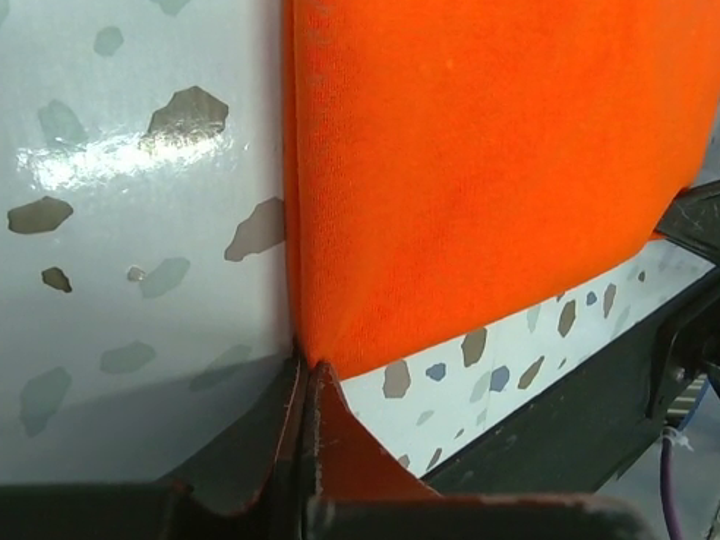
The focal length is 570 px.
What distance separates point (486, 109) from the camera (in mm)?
154

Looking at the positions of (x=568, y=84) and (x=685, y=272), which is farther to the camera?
(x=685, y=272)

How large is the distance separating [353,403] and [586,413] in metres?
0.19

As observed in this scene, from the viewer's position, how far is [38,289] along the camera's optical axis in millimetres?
100

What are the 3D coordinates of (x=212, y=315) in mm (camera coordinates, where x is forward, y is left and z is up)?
(128, 33, -10)

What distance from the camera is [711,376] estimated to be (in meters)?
0.39

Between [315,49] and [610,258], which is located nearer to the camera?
[315,49]

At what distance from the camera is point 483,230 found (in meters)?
0.17

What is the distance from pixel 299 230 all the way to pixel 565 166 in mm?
103

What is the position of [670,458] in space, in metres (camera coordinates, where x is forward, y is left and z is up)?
(0.436, -0.236, -0.144)

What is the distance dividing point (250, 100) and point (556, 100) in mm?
102

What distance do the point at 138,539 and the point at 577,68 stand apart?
0.18 meters

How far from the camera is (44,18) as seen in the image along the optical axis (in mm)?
87

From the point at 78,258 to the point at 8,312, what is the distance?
15mm

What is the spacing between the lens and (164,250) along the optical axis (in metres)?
0.12

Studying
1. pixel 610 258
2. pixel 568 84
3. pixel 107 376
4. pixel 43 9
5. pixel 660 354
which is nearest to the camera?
pixel 43 9

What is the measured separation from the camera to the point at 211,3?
0.343 feet

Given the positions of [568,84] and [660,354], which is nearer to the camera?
[568,84]

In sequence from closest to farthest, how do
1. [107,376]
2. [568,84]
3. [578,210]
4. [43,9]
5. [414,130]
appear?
[43,9]
[107,376]
[414,130]
[568,84]
[578,210]

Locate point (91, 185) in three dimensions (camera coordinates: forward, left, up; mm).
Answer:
(100, 48, 15)

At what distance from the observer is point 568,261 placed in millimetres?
211

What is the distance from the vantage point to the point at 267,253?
132 millimetres
